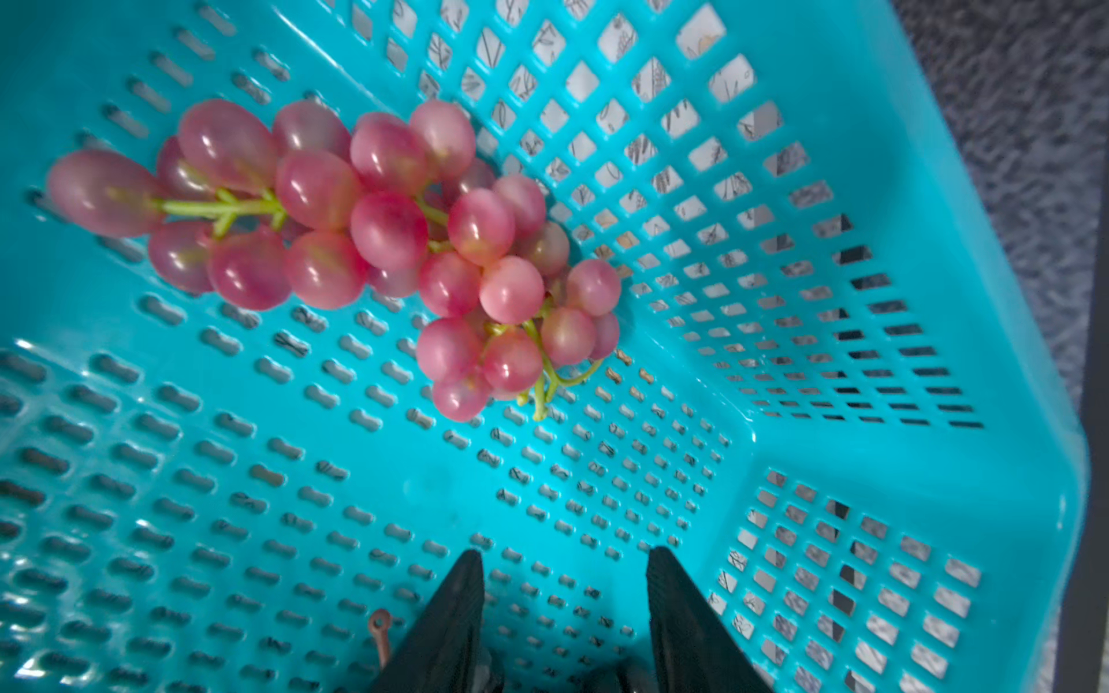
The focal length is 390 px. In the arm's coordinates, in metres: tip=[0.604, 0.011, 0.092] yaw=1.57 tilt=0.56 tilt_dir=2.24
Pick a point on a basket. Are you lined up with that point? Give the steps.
Basket: pixel (900, 301)
Spot straight below the gripper: (486, 461)
Gap right in the image ≈ 0.088 m
Gap up in the image ≈ 0.059 m
Image right, in the arm's axes = (cos(yaw), sin(yaw)) = (cos(1.57), sin(1.57)) = (0.001, 1.000)
Image up, in the arm's axes = (-sin(yaw), cos(yaw)) = (-1.000, 0.001)
Move = gap right × image right + gap up × image up = 0.088 × (0.001, 1.000) + 0.059 × (-1.000, 0.001) = (-0.059, 0.088) m
Goal = tip + move = (0.604, 0.011) + (-0.059, 0.088) = (0.545, 0.099) m
Length of the move = √((-0.059)² + 0.088²) = 0.106 m
Lined up (within 0.02 m)? 0.106 ≥ 0.02, so no
